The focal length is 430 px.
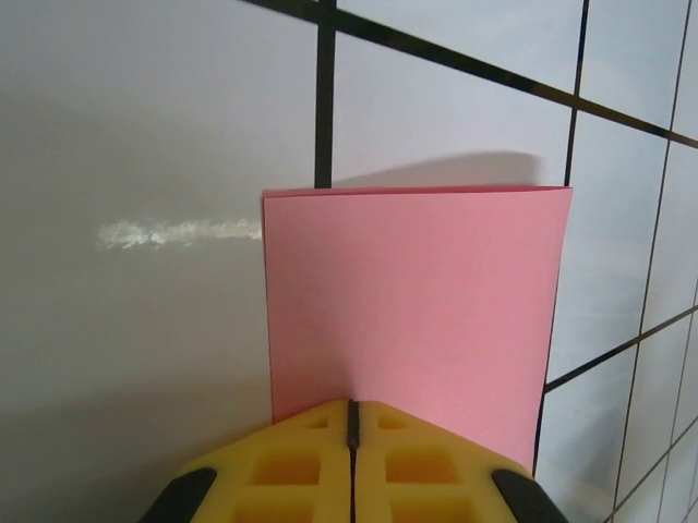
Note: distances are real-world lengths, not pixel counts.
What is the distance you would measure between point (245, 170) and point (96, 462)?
0.166 feet

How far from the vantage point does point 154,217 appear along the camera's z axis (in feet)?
0.210

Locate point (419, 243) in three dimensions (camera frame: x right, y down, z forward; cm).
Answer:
(1.6, -0.5, 9.7)

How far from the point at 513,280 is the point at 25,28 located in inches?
4.53

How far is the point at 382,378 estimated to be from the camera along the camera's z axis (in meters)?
0.096

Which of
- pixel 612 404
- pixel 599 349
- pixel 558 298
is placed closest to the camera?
pixel 558 298

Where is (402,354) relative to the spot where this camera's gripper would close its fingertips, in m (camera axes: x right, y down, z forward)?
(0.011, -0.013, 0.005)

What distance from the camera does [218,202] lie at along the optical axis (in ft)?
0.229

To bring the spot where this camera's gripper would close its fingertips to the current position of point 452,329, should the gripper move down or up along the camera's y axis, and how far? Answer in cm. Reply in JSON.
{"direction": "up", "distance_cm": 1.8}

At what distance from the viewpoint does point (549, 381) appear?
15.8 cm

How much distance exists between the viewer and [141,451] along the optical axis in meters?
0.068

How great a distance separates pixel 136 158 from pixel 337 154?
0.119 feet

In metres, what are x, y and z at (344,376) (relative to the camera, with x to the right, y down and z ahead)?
(-0.001, 0.023, 0.090)

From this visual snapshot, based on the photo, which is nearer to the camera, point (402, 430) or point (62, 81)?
point (62, 81)

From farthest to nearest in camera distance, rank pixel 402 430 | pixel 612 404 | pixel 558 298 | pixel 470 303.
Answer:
pixel 612 404 → pixel 558 298 → pixel 470 303 → pixel 402 430

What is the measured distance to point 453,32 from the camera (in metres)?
0.098

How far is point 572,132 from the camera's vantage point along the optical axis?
0.462ft

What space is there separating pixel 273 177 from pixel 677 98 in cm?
22.0

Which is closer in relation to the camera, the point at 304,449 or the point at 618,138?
the point at 304,449

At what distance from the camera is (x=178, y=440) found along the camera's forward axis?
7.2 centimetres

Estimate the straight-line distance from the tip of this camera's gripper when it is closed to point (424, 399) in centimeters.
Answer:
2.1

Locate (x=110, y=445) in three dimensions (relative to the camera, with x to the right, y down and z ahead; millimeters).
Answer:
(-36, 28, 65)

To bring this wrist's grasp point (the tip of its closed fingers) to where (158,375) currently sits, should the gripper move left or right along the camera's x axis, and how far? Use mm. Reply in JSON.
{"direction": "left", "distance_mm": 31}

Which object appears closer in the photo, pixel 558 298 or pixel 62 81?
pixel 62 81

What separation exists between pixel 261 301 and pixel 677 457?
14.90 inches

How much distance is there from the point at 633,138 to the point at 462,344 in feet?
0.421

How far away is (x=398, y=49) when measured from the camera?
0.089 meters
